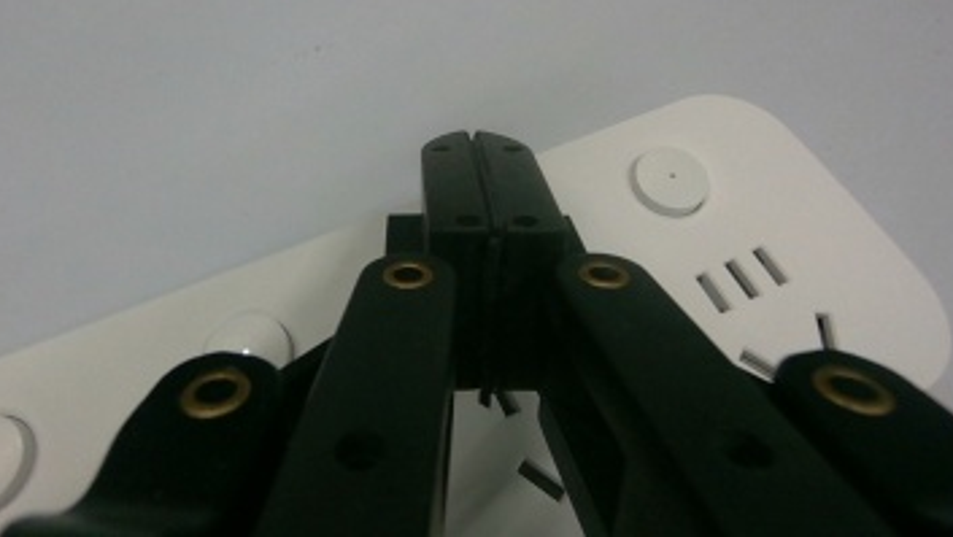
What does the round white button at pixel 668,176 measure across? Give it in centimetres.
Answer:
about 1.5 centimetres
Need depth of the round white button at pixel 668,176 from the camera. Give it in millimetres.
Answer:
about 115 millimetres
